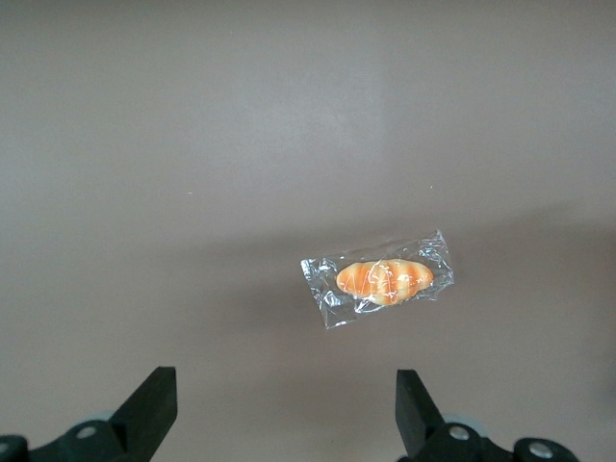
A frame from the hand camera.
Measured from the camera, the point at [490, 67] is 19.4 inches away.
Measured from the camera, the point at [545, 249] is 21.2 inches away.
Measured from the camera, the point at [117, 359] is 21.7 inches away.
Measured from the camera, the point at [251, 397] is 22.3 inches away.
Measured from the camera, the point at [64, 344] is 21.4 inches away.
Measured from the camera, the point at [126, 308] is 21.2 inches away.
